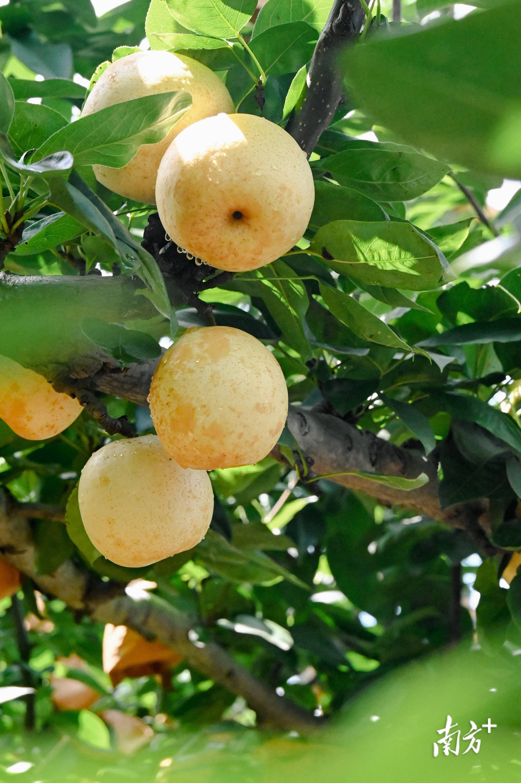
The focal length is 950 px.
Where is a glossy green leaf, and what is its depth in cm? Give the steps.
Location: (119, 129)
Edge pixels: (36, 159), (191, 102)
Size in pixels = sqrt((191 - 36)^2 + (159 - 102)^2) = 165 px
True size: about 8.2 cm
Depth = focal length * true size / size in pixels = 950 * 8.2 / 165 = 47.2 cm
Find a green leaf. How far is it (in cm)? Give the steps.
Location: (131, 254)
Edge pixels: (73, 171), (177, 326)
Size in pixels = sqrt((177 - 73)^2 + (326 - 171)^2) = 187 px
True size: about 9.1 cm
Depth = focal length * true size / size in pixels = 950 * 9.1 / 187 = 46.2 cm
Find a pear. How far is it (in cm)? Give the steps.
Location: (234, 192)
Edge pixels: (164, 157), (306, 226)
Size in pixels = sqrt((306 - 164)^2 + (226 - 157)^2) = 158 px
True size: about 7.9 cm
Depth = focal length * true size / size in pixels = 950 * 7.9 / 158 = 47.5 cm
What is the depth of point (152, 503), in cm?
54.7
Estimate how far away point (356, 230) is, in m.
0.520
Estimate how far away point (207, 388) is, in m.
0.490
